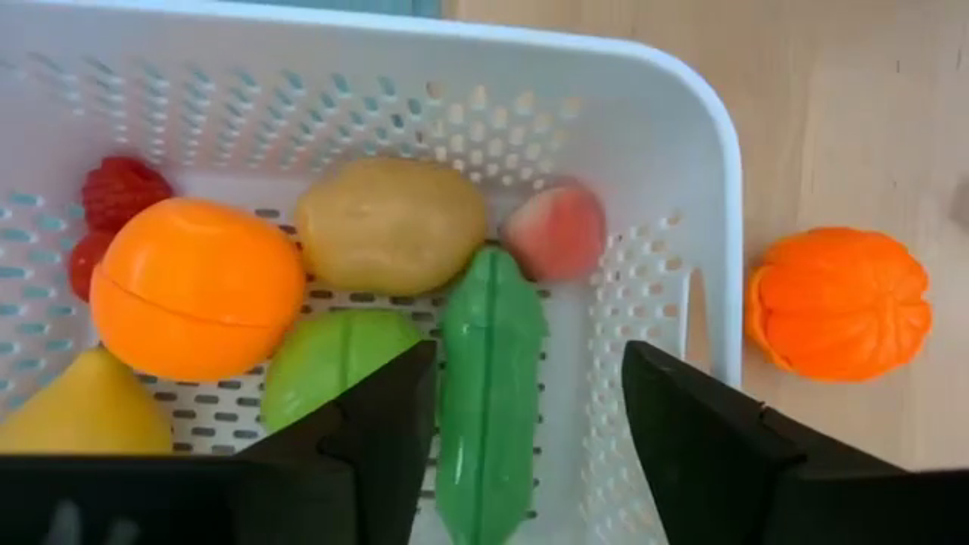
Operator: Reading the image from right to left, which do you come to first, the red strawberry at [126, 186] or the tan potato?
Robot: the tan potato
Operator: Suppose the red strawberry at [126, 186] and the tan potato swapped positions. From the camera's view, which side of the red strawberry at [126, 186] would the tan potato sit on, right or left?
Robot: left
